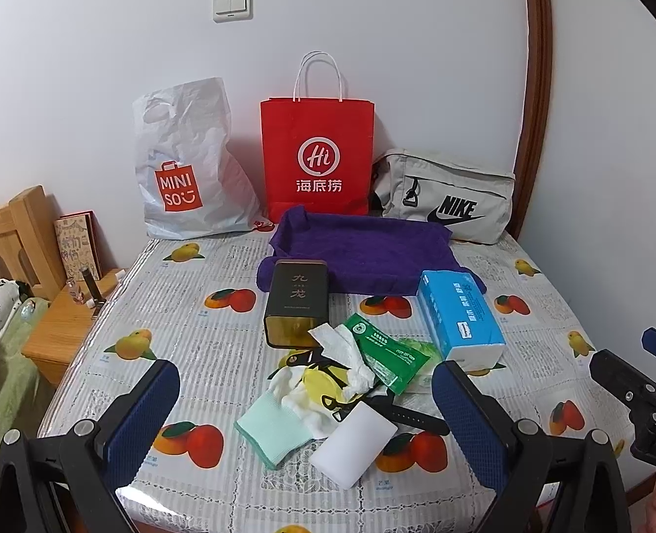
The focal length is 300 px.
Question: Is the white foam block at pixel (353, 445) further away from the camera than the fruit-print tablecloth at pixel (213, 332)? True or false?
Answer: false

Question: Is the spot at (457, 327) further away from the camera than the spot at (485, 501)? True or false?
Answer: true

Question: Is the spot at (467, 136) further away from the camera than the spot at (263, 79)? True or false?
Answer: true

